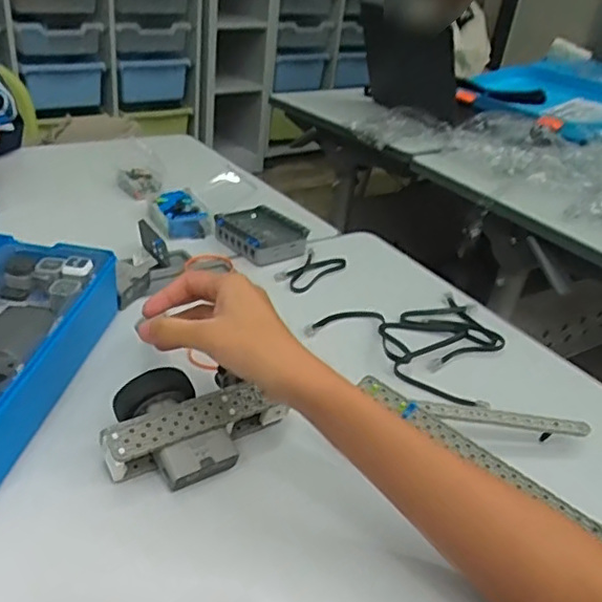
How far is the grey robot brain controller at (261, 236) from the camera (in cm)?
78.7
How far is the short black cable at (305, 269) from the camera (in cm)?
75.4
